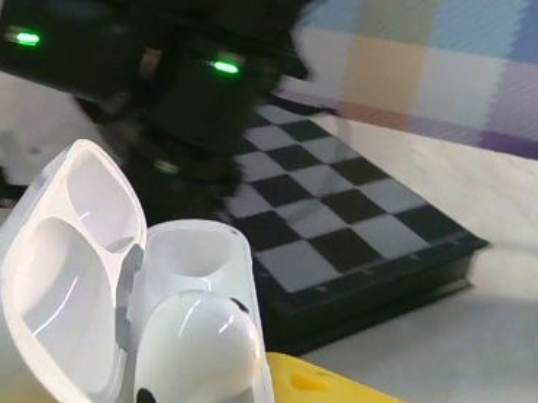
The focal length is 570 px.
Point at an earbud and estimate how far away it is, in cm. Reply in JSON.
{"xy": [200, 347], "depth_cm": 6.7}
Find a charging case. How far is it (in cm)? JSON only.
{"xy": [58, 297], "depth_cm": 7.2}
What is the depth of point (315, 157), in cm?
49.9
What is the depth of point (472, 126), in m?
0.690
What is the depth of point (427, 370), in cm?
35.7
